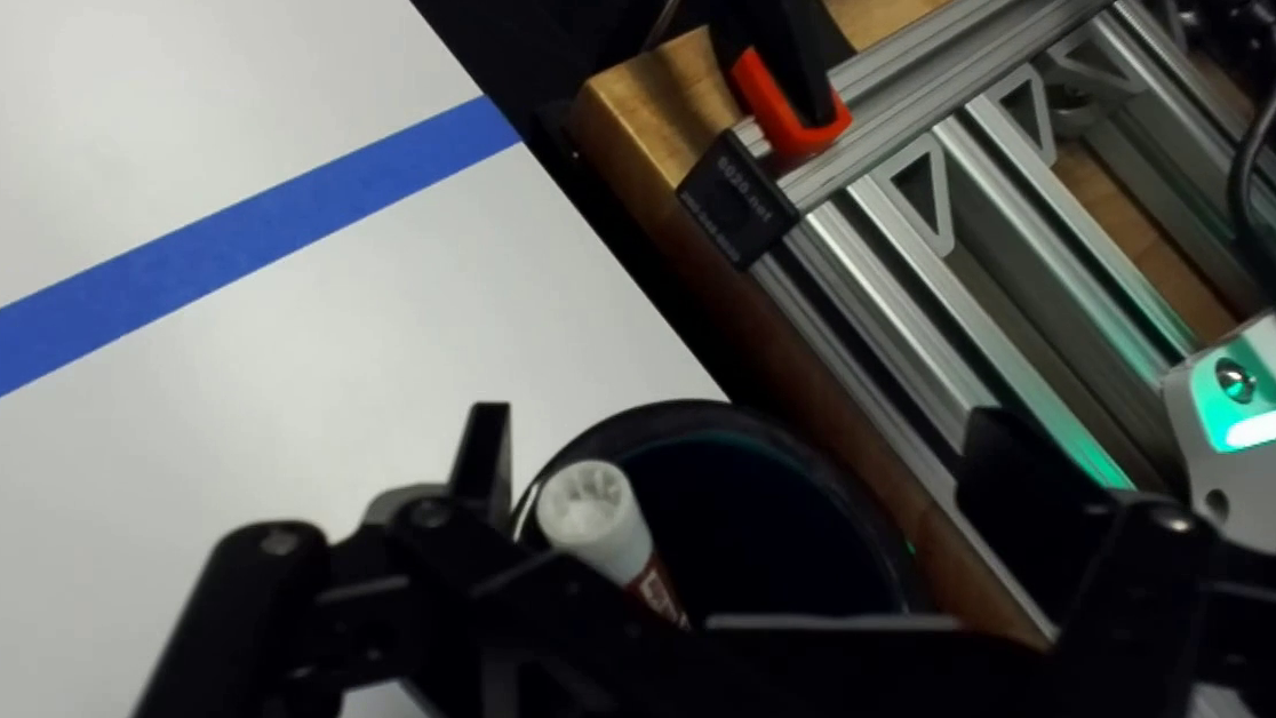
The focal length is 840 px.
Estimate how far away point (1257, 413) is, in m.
0.278
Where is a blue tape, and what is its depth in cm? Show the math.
Position in the image: (167, 270)
Endpoints: (146, 243), (178, 309)
Span in pixels = sqrt((178 - 146)**2 + (309 - 243)**2) = 73 px
True span ~ 2.3 cm
Distance from the camera = focal length * true span / span in pixels = 840 * 2.3 / 73 = 26.5 cm
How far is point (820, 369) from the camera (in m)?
0.291
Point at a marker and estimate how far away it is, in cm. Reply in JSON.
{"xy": [600, 519], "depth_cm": 15.6}
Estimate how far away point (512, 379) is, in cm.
27.7
